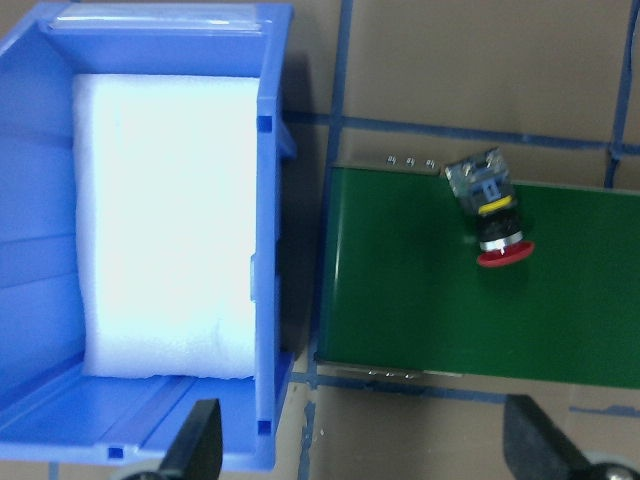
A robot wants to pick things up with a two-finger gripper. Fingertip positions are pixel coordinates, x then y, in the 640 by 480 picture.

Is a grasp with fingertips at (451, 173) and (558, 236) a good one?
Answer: No

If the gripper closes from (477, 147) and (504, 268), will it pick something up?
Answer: Yes

